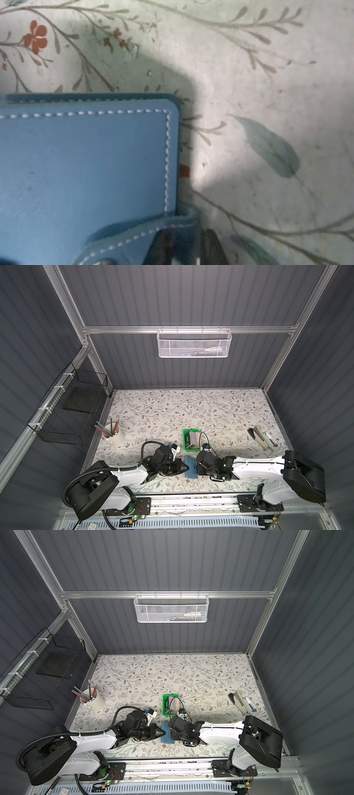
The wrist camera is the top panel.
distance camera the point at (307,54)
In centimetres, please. around 8.2 centimetres
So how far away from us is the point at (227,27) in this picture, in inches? around 3.6 inches
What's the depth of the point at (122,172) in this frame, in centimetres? around 9.1 centimetres
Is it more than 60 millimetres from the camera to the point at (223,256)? yes
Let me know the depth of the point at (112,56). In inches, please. around 4.4 inches
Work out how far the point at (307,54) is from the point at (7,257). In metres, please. around 0.113 metres
